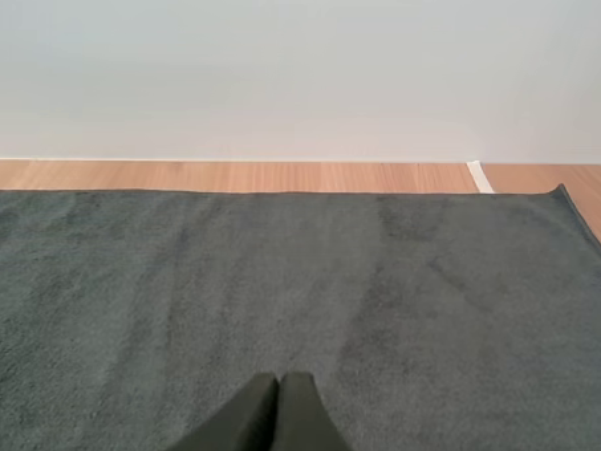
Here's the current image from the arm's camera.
Seen from the camera, pixel (340, 250) lies at a depth of 0.364 m.
A straight line from pixel (88, 61) to pixel (349, 378) would be 0.339 m long.
Between pixel (20, 170) and pixel (24, 292), the one closer to the camera is pixel (24, 292).
The difference in camera distance, pixel (142, 33) minus pixel (349, 378), is 0.158 m.
